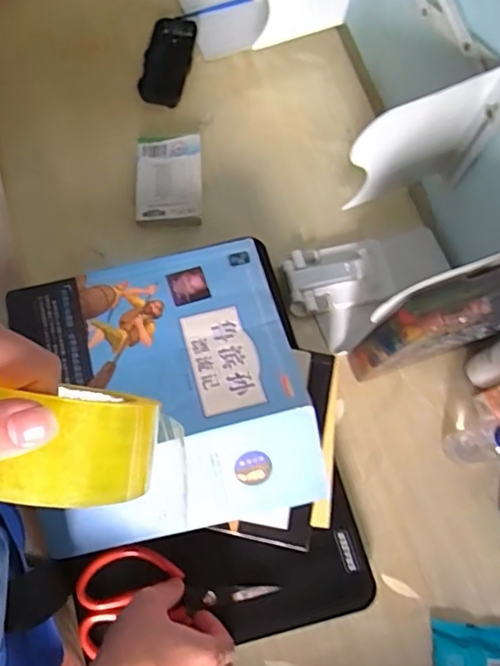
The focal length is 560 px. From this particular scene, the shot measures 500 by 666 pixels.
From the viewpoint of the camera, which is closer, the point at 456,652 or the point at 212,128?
the point at 456,652

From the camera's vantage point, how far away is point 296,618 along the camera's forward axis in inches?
18.48

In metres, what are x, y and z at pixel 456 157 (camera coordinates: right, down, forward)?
(0.189, -0.163, 0.559)

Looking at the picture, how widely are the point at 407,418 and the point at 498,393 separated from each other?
0.268ft

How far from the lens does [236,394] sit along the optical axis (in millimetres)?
438

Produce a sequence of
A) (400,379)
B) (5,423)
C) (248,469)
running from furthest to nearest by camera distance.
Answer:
1. (400,379)
2. (248,469)
3. (5,423)

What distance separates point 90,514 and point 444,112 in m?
0.431

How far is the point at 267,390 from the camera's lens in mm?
440

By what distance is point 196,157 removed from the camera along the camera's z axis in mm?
602

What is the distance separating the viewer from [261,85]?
0.659 meters

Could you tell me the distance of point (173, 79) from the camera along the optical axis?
62.6 cm

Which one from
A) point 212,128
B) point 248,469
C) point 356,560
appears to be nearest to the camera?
point 248,469

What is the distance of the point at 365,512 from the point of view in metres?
0.533

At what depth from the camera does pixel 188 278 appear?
0.483 m

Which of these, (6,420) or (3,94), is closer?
(6,420)

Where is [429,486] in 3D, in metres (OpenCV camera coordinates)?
(0.162, 0.144, 0.539)

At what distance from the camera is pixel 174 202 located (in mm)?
588

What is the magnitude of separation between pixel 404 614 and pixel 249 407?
0.244 meters

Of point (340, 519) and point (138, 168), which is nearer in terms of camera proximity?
point (340, 519)

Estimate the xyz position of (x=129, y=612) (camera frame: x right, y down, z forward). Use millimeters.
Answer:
(-90, 206, 395)

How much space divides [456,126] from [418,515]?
34.8cm

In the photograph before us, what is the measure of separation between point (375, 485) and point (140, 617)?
0.252 meters

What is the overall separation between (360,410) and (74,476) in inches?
15.20
